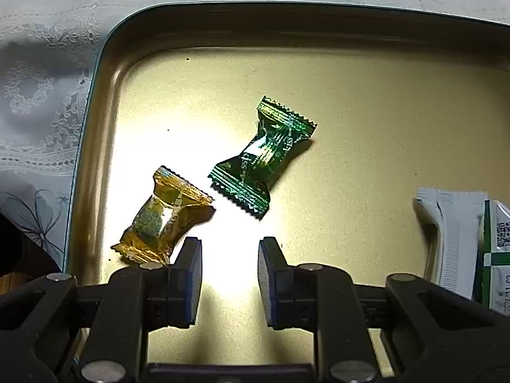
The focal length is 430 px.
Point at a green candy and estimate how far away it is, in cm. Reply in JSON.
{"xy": [243, 179], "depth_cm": 21.1}
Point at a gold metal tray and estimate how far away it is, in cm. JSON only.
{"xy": [413, 99], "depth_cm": 24.6}
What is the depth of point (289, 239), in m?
0.206
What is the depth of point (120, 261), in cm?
19.7
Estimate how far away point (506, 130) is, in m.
0.235
